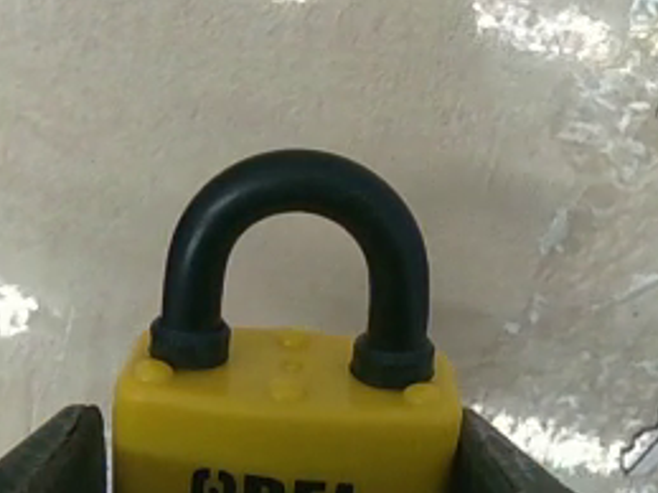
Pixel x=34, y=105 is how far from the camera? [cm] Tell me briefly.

Around 18.6 cm.

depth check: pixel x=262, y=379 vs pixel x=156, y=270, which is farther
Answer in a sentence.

Pixel x=156, y=270 is the farther one.

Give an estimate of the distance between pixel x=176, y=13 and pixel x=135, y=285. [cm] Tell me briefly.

Looks like 5.1 cm.

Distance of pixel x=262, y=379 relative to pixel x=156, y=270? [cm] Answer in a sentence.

My estimate is 7.0 cm.

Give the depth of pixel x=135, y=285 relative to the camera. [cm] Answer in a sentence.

I'd say 19.2 cm.

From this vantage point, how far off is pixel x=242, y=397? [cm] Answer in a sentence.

The depth is 12.3 cm.

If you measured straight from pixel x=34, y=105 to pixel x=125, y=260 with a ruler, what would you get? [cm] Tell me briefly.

Around 3.3 cm, point to point.

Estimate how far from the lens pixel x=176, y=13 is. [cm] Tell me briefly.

Somewhere near 18.1 cm.

